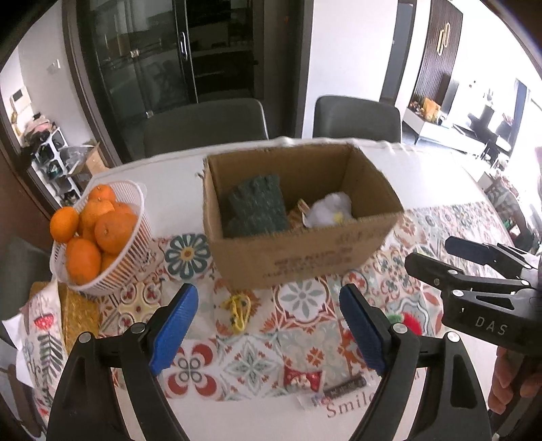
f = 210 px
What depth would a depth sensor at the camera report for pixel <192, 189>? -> 44.4 centimeters.
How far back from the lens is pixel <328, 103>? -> It's roughly 55.1 centimeters from the lens.
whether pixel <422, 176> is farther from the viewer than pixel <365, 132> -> Nope.
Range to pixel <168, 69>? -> Pixel <168, 69> sits about 91.5 centimeters away.
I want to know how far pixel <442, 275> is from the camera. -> Roughly 9.7 centimeters.
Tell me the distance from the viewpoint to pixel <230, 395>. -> It's about 22.2 centimeters away.
